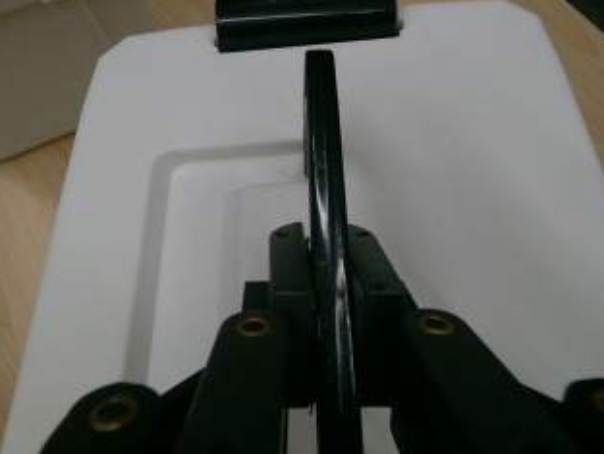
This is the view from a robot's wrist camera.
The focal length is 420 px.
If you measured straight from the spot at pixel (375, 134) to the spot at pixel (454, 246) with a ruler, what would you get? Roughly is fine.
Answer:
approx. 0.06 metres
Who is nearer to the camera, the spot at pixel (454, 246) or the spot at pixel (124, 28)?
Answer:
the spot at pixel (454, 246)
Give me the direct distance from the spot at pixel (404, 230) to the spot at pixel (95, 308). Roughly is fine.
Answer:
approx. 0.11 metres
